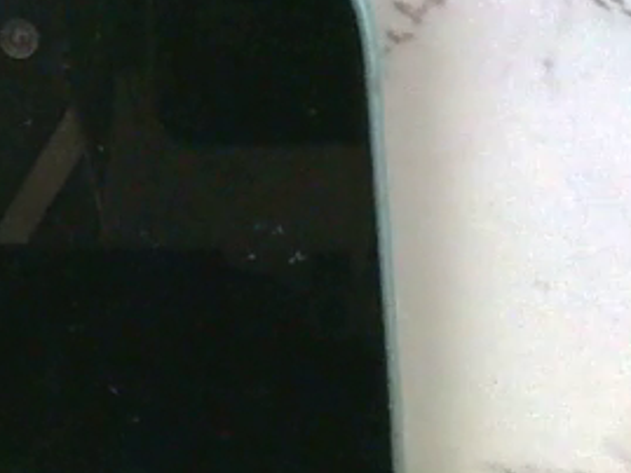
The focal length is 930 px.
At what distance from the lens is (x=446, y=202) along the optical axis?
0.09 m

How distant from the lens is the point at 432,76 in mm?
88

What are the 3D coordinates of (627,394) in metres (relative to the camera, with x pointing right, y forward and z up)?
(0.031, 0.099, -0.016)

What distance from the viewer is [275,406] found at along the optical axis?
0.291 ft

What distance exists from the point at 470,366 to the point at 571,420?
12 mm

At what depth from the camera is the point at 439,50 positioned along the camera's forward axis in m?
0.09

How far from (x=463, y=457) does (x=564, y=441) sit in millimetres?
10

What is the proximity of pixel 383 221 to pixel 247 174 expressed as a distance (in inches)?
0.52

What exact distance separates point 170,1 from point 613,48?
0.04 meters

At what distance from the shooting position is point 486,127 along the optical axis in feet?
0.30

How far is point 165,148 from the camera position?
0.08 meters

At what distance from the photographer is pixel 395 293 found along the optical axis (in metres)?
0.09

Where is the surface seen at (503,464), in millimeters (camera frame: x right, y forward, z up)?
(19, 98, -24)

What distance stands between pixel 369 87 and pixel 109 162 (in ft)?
0.08

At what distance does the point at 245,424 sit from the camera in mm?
89

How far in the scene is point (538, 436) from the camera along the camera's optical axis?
0.323 feet

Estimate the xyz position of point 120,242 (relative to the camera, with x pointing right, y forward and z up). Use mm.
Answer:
(-18, 82, -1)

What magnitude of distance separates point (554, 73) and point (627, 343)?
0.092 ft
